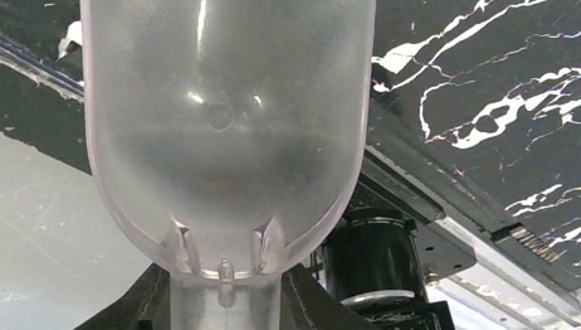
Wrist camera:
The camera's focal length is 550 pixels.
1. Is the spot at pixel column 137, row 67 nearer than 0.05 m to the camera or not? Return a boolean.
False
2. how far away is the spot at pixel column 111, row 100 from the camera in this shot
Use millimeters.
113
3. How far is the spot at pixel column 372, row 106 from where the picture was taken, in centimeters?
29.5
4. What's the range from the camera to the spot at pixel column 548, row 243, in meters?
0.428
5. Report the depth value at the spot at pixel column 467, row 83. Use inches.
11.3
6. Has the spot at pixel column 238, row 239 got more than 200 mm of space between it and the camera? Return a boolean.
False
